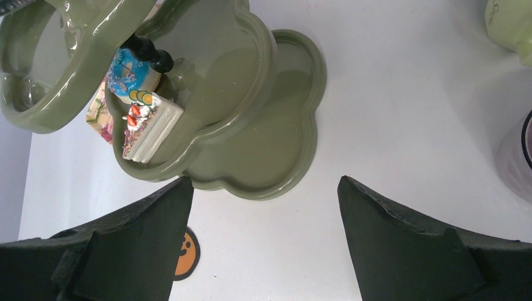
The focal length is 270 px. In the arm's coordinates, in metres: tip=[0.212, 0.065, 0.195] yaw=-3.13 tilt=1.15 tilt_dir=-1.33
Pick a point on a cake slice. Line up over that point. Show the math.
Cake slice: at (152, 118)
Where the gripper would land: (341, 194)
Offset right in the picture ≈ -0.146 m
Offset up in the picture ≈ 0.071 m
Picture right, in the arm's axes = (cos(yaw), sin(yaw)) = (cos(-3.13), sin(-3.13)) = (-1.000, -0.012)
Picture up, in the arm's axes = (-sin(yaw), cos(yaw)) = (0.012, -1.000)
Move = offset right × picture right + offset up × picture up = -0.146 × (-1.000, -0.012) + 0.071 × (0.012, -1.000) = (0.147, -0.069) m
Target = tip + move = (0.212, 0.065) + (0.147, -0.069) = (0.359, -0.004) m
Distance to move = √(0.147² + (-0.069)²) = 0.162 m
Lined up already (within 0.02 m)? 0.162 ≥ 0.02, so no
